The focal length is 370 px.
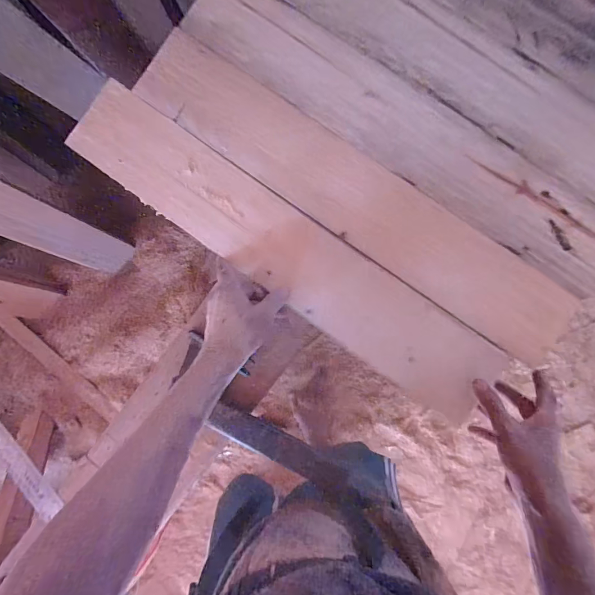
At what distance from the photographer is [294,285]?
1.588ft

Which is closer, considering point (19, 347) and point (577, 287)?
point (577, 287)

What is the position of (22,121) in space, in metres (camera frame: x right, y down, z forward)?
(-0.676, -0.433, 0.907)

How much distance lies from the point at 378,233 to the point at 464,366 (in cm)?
20.9

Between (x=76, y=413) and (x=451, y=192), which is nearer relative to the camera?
(x=451, y=192)

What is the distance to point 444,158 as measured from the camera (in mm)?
474

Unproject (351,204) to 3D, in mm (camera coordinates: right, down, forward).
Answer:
(71, -123, 488)

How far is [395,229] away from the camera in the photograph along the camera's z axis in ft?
1.59

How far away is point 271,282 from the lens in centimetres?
48.6

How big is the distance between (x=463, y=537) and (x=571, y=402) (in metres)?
0.56

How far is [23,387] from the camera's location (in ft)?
3.61

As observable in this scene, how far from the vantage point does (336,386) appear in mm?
1211

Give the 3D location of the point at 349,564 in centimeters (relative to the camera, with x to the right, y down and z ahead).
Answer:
(4.8, 24.6, 34.0)

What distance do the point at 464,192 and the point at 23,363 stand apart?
4.127ft

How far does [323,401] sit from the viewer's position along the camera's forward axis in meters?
1.21

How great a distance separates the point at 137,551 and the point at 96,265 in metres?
1.00

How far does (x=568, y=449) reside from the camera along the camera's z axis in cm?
118.8

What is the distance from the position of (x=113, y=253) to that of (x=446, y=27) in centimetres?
103.5

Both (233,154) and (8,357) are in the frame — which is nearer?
(233,154)

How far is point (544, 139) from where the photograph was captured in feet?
1.55

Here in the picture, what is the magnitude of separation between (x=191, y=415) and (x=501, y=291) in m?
0.41
